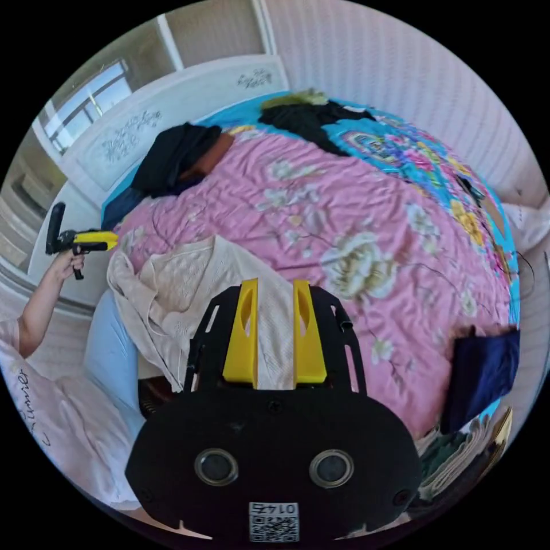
Query: In terms of distance from the camera, does pixel column 377, row 390 exceed pixel column 388, row 264?
Result: No
Query: Camera distance of pixel column 217, row 209? Use a full sentence.
Result: The distance between the lens and pixel column 217, row 209 is 15.9 inches.
Query: Depth to pixel column 336, row 148, please. Use a full sentence.
Result: From the viewpoint of this photo, pixel column 336, row 148 is 17.8 inches away.
Query: Given 12 inches, is pixel column 313, row 177 nearer the camera than that?
Result: No
Query: From where this photo was taken, how far away is pixel column 180, row 203? Use a full sentence.
Result: The camera is separated from pixel column 180, row 203 by 17.3 inches.
Query: Give the depth of pixel column 346, row 149 relative to the camera. Use a full sentence.
Result: The camera is separated from pixel column 346, row 149 by 17.6 inches.
Query: Please give distance of pixel column 377, row 390 from pixel column 336, row 148. Use a full sentence.
Result: distance from pixel column 377, row 390 to pixel column 336, row 148 is roughly 29.0 inches
